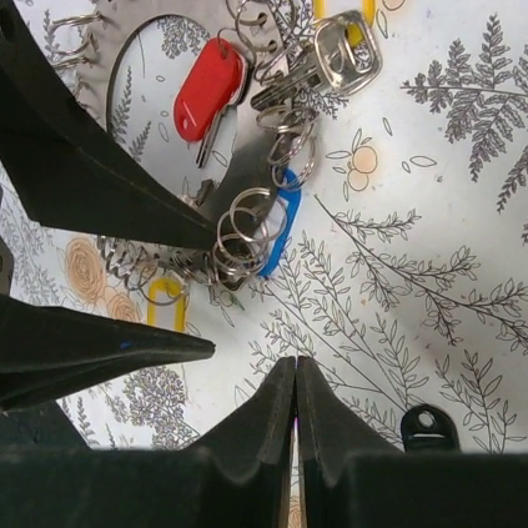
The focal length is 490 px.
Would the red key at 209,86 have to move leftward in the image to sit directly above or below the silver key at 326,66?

no

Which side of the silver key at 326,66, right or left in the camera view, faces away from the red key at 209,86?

right

